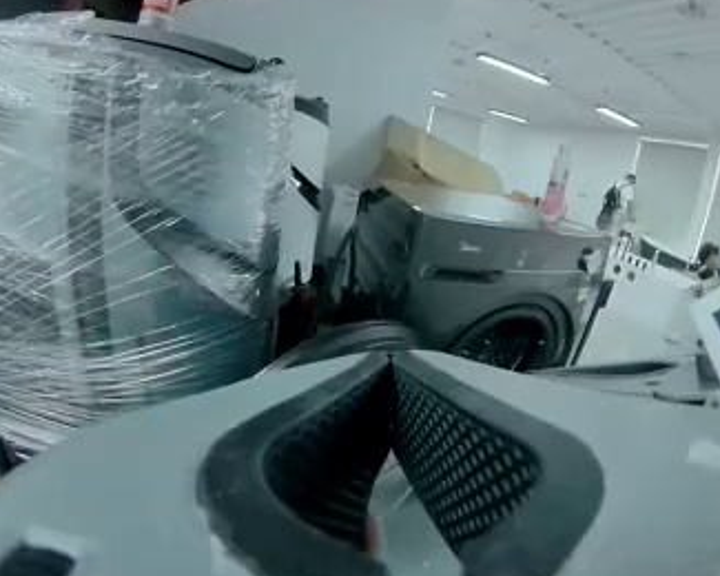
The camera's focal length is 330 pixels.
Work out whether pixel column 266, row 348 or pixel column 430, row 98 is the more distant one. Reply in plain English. Pixel column 430, row 98 sits farther back.
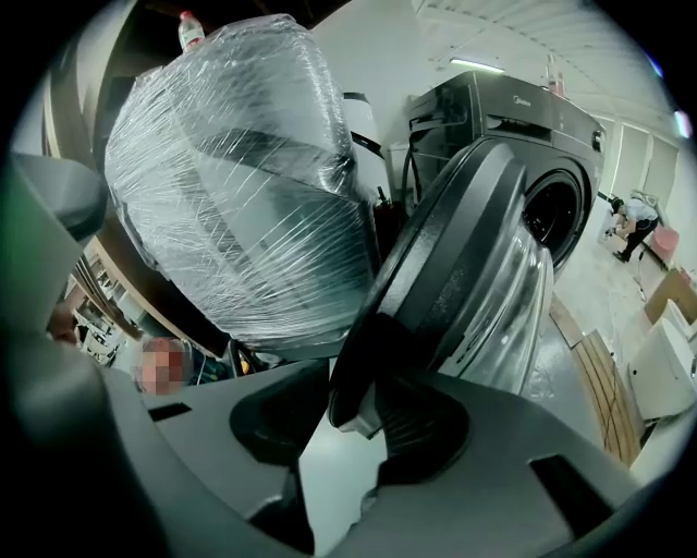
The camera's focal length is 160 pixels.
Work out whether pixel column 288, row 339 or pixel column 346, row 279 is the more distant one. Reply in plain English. Pixel column 288, row 339 sits farther back.
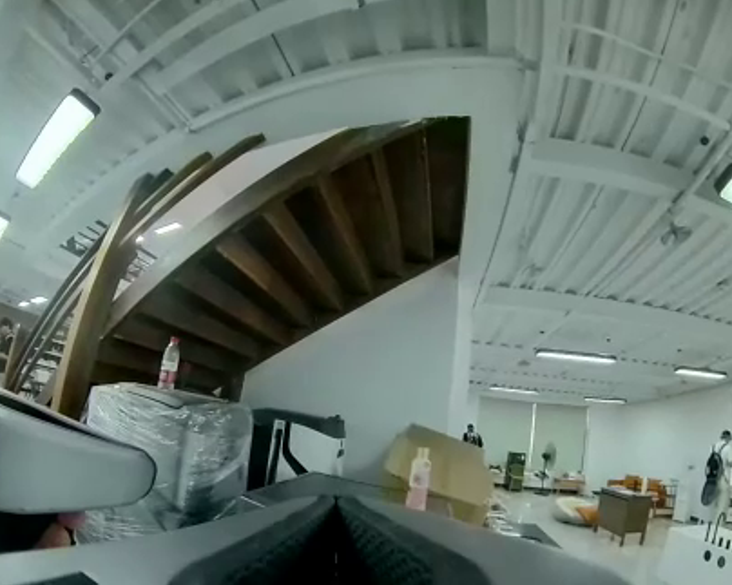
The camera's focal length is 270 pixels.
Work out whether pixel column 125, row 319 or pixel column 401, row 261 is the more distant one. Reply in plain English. Pixel column 401, row 261 sits farther back.
